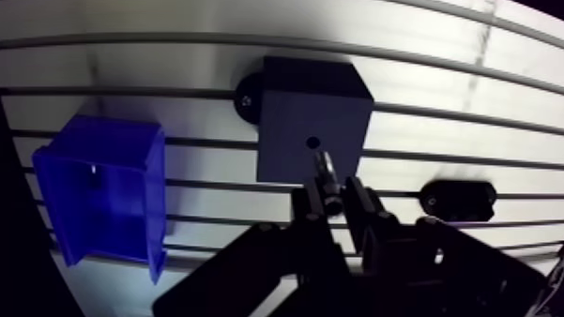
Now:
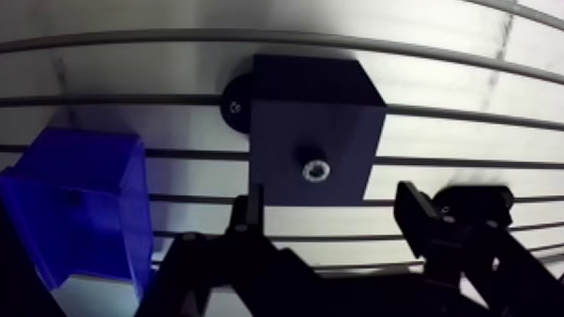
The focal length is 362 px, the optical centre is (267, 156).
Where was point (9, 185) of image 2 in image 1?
[43, 162]
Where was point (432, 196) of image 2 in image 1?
[417, 189]
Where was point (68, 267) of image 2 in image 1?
[88, 246]
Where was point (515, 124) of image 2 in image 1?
[495, 124]
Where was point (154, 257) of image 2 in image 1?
[165, 240]
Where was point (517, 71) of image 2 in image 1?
[496, 76]
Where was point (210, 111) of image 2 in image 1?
[225, 104]
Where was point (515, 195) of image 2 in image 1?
[498, 191]
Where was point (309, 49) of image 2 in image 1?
[311, 53]
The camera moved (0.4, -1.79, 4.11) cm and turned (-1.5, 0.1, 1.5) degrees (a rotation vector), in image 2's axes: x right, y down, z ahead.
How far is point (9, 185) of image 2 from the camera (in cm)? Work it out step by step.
In image 1: (43, 162)
Lens distortion: too large to triangulate
Depth by eye ≈ 21.3 cm
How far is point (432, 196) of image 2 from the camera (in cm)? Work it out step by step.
In image 1: (417, 189)
Lens distortion: too large to triangulate
Depth by eye ≈ 32.4 cm
